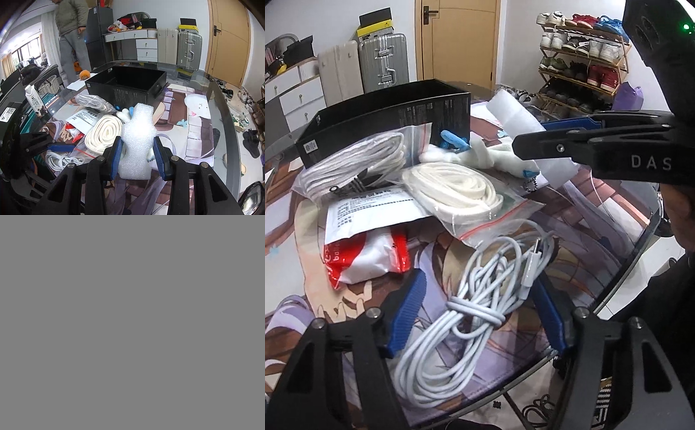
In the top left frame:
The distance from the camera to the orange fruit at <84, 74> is 40 centimetres.
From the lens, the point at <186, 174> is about 5 centimetres away.
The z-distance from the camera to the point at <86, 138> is 14 centimetres.
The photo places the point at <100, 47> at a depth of 143 centimetres.
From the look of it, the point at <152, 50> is 129 centimetres from the camera.
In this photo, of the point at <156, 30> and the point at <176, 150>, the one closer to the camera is the point at <176, 150>.
